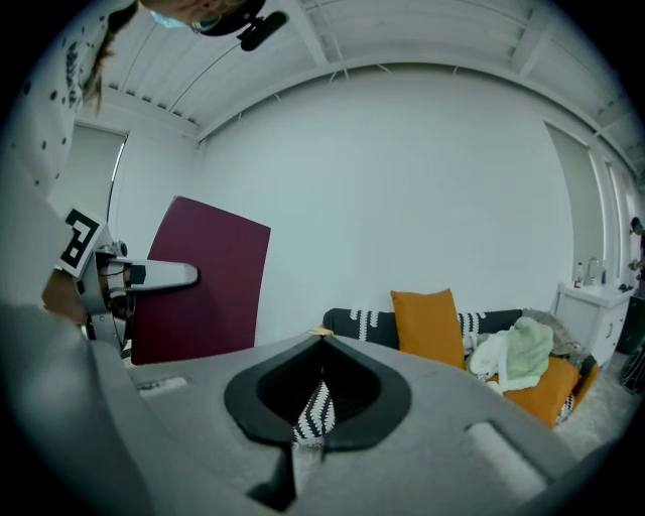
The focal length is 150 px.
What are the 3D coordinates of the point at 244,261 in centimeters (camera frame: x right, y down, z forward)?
(-12.6, 0.3, 22.6)

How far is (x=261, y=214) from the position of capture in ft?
3.962

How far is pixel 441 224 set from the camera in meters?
0.775

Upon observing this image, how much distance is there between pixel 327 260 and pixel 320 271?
0.294 ft

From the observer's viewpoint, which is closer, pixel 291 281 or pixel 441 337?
pixel 441 337

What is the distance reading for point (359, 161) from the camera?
36.41 inches

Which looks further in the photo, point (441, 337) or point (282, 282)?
point (282, 282)

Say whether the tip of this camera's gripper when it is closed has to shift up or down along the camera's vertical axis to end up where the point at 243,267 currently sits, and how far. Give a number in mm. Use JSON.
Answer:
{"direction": "up", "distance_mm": 40}

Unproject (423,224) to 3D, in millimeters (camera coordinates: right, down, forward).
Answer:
(600, -212, 815)

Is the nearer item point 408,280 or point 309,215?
point 408,280

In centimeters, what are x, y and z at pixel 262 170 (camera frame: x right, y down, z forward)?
(-54.8, -78.7, 119.4)

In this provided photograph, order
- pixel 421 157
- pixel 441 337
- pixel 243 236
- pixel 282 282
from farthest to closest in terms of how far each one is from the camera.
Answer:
pixel 282 282
pixel 421 157
pixel 441 337
pixel 243 236

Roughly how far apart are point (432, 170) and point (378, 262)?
69.3 cm

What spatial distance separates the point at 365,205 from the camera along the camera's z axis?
3.053ft

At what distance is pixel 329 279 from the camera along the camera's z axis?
103.5 centimetres

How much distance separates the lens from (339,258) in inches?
39.56

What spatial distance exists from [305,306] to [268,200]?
90.9 centimetres

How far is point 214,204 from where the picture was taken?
1440 mm

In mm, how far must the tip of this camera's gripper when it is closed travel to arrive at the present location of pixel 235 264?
175

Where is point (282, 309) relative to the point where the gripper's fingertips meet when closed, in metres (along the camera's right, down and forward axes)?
(-0.329, 0.356, 1.073)

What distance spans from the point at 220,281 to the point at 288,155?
4.186 feet

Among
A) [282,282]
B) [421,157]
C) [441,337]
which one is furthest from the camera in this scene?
[282,282]

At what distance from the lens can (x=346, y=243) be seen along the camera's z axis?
985 mm

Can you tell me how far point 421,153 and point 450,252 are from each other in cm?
65.9

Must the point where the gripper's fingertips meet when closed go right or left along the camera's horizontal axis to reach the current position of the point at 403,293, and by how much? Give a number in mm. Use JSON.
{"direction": "right", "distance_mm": 449}

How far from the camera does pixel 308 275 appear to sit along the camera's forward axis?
1085mm

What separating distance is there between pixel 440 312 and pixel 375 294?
1.303 feet
